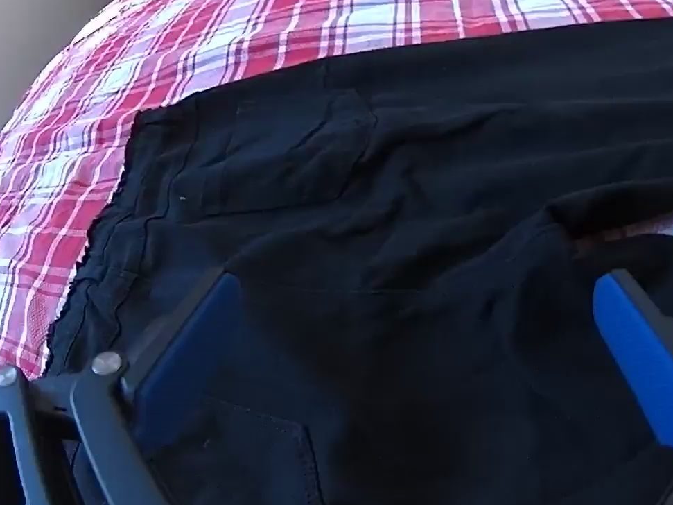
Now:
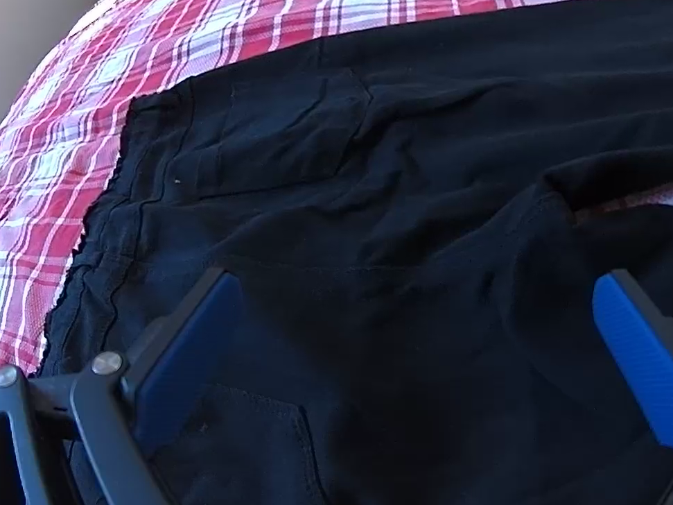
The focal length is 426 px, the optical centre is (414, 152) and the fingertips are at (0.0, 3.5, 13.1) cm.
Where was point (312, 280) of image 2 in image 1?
[316, 302]
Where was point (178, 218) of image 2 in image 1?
[183, 236]
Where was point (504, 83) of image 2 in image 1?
[508, 109]
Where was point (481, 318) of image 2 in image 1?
[482, 340]
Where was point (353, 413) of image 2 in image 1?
[355, 429]
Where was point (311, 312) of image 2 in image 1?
[314, 332]
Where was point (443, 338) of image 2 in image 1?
[444, 359]
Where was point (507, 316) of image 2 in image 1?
[507, 339]
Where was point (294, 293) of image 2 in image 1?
[298, 314]
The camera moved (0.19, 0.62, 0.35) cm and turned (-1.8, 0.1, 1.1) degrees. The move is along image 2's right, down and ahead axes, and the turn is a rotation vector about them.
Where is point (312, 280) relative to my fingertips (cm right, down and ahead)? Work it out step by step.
Same point in image 1: (316, 302)
Lens distortion: small
Corrected for the turn = (316, 302) rotated by (1.8, -0.1, -1.1) degrees = (319, 289)
Shift in y = 289 - 280 = 9 px, too small to triangulate
Depth by eye ≈ 17.2 cm
Right of the camera ≈ -4.3 cm
Down from the camera ≈ 5.4 cm
From the fingertips = (right, down, depth) - fingertips = (-4.3, 5.4, 17.2) - (0.0, 3.5, 13.1) = (-4.3, 1.9, 4.1) cm
Between the fingers? no
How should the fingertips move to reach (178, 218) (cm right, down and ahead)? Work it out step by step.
Same point in image 1: (183, 236)
Lens distortion: too large to triangulate
Depth by eye ≈ 21.5 cm
Right of the camera ≈ -13.5 cm
Down from the camera ≈ 3.8 cm
From the fingertips = (right, down, depth) - fingertips = (-13.5, 3.8, 21.5) - (0.0, 3.5, 13.1) = (-13.5, 0.3, 8.4) cm
Between the fingers? no
